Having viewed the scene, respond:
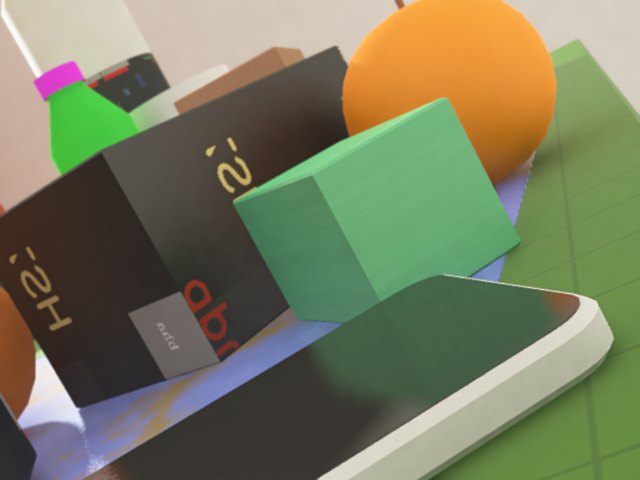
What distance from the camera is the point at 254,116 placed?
305 mm

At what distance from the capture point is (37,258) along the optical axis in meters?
0.291

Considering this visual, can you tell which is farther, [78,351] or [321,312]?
[78,351]

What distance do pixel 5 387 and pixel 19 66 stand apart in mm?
4148

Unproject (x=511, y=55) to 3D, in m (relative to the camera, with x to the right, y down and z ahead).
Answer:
(0.059, -0.057, 0.284)

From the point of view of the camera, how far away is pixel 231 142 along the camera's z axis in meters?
0.293

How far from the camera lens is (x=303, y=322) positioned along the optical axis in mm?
259

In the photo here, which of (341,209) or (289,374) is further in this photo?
(341,209)

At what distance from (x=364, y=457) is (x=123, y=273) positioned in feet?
0.542

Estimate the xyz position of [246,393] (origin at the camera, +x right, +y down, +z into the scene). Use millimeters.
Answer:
(-14, 30, 180)

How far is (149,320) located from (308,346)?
9.6cm

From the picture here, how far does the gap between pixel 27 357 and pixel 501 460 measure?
23.9 cm

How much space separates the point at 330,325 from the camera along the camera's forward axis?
238 millimetres

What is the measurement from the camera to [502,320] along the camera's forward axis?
14.1 cm

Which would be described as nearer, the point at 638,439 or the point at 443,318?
the point at 638,439

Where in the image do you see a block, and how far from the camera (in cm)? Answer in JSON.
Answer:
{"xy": [378, 216], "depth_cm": 20.3}

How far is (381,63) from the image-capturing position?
0.290 m

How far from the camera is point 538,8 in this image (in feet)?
11.830
